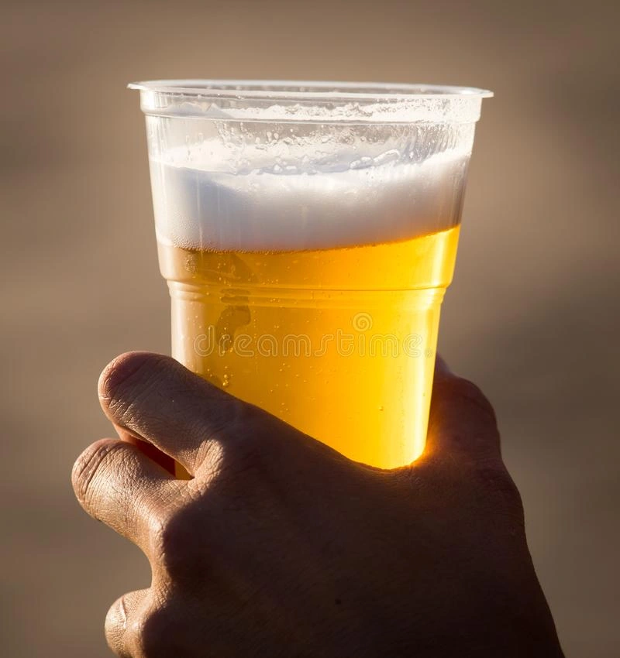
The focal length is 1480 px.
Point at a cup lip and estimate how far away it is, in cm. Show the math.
Position in the image: (307, 91)
Endpoints: (127, 85), (493, 94)
Span in the image = sqrt((493 - 127)^2 + (94 - 85)^2) = 366 px
True span: about 9.9 cm
Depth = focal length * true span / span in the image = 1480 * 9.9 / 366 = 40.0 cm
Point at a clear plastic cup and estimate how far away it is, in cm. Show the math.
Position in the image: (312, 245)
Endpoints: (269, 83), (374, 464)
Span in the image = sqrt((374 - 269)^2 + (464 - 83)^2) = 395 px
True span: about 10.1 cm
Depth = focal length * true span / span in the image = 1480 * 10.1 / 395 = 37.8 cm
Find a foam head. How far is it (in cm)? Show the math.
Position in the image: (304, 193)
Endpoints: (155, 198), (462, 189)
Span in the image = sqrt((462 - 155)^2 + (198 - 189)^2) = 307 px
True span: about 7.8 cm
Depth = focal length * true span / span in the image = 1480 * 7.8 / 307 = 37.6 cm
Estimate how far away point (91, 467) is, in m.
0.394
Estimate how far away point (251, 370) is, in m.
0.380
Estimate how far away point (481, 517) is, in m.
0.381
